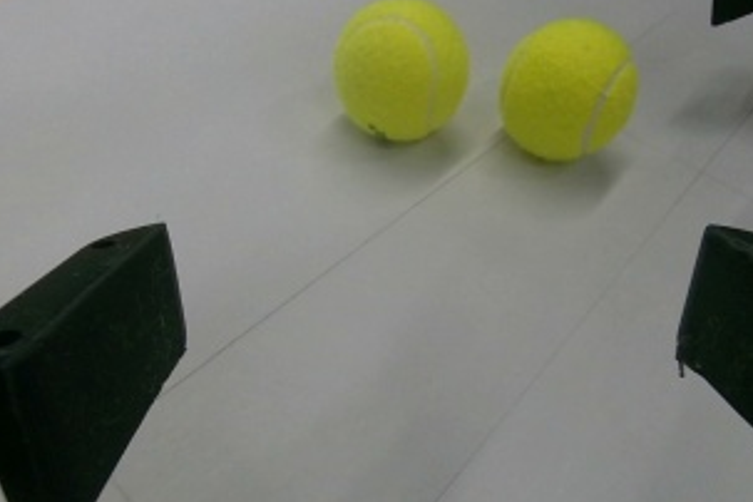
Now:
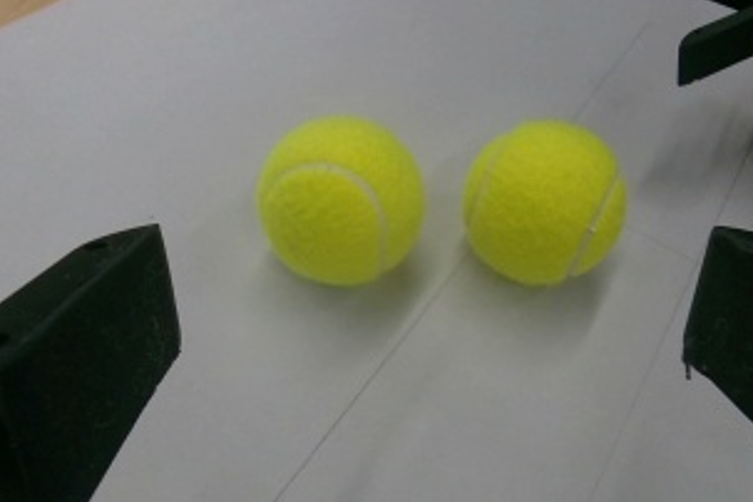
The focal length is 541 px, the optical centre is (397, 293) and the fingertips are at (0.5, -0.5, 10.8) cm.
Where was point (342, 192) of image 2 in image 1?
[405, 38]
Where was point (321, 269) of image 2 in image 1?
[380, 108]
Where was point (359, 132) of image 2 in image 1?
[423, 3]
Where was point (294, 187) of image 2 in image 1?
[368, 34]
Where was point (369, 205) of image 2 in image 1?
[425, 52]
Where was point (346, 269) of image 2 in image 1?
[401, 109]
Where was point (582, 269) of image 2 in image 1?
[595, 140]
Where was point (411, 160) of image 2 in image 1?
[462, 35]
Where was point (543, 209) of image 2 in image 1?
[565, 73]
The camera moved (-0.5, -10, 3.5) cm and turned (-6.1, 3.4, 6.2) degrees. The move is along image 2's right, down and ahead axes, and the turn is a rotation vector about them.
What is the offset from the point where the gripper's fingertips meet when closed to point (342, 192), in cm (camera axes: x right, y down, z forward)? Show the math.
Same point in image 1: (405, 38)
Lens distortion: small
Corrected for the turn = (405, 38) rotated by (6.1, -3.4, -6.2) degrees = (340, -35)
Disparity in y = -35 − 192 = -227 px
Pixels from centre = -35 − 293 = -328 px
Depth = (focal length × move down − pixels from centre × move ahead) ÷ disparity = (541 × (-10) − (-328) × 3.5) ÷ (-227) = (-5410 − (-1148)) ÷ (-227) = -4262 ÷ (-227) = 18.8 cm
Right of the camera = (x − centre x) × depth ÷ focal length = (342 − 397) × 18.8 ÷ 541 = -1.9 cm
Down from the camera = (y − centre y) × depth ÷ focal length = (192 − 293) × 18.8 ÷ 541 = -3.5 cm
Offset = (right, down, depth) − fingertips = (-1.9, -3.5, 18.8) − (0.5, -0.5, 10.8) = (-2.4, -3.0, 8.0) cm
Between the fingers? no
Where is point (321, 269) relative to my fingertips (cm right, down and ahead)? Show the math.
Same point in image 1: (380, 108)
Lens distortion: small
Corrected for the turn = (380, 108) rotated by (6.1, -3.4, -6.2) degrees = (322, 45)
Disparity in y = 45 − 269 = -224 px
Pixels from centre = 45 − 293 = -248 px
Depth = (focal length × move down − pixels from centre × move ahead) ÷ disparity = (541 × (-10) − (-248) × 3.5) ÷ (-224) = (-5410 − (-868)) ÷ (-224) = -4542 ÷ (-224) = 20.3 cm
Right of the camera = (x − centre x) × depth ÷ focal length = (321 − 397) × 20.3 ÷ 541 = -2.9 cm
Down from the camera = (y − centre y) × depth ÷ focal length = (269 − 293) × 20.3 ÷ 541 = -0.9 cm
Offset = (right, down, depth) − fingertips = (-2.9, -0.9, 20.3) − (0.5, -0.5, 10.8) = (-3.4, -0.4, 9.5) cm
Between the fingers? no
